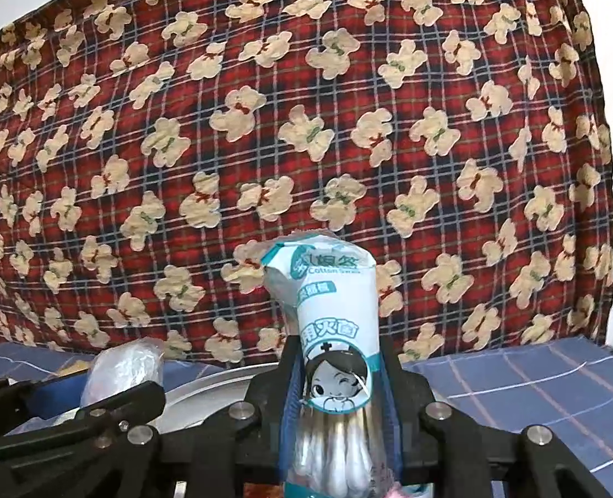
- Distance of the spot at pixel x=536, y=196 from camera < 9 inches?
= No
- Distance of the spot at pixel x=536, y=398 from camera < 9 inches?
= No
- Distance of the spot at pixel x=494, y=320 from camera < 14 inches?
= No
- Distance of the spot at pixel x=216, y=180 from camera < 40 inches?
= Yes
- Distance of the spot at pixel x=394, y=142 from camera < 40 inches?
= Yes
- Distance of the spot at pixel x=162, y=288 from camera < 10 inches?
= No
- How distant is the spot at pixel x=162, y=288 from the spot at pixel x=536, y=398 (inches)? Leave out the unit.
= 20.8
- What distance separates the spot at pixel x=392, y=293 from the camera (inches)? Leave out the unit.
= 18.5
